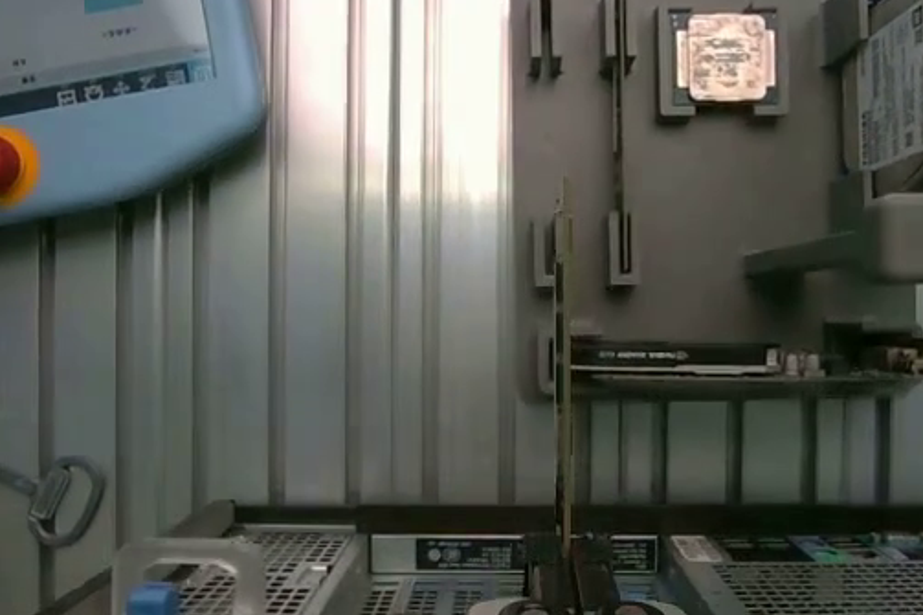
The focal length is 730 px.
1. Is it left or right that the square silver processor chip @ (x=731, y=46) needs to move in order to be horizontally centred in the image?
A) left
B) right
A
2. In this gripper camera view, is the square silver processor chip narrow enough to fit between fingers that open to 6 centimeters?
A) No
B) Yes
B
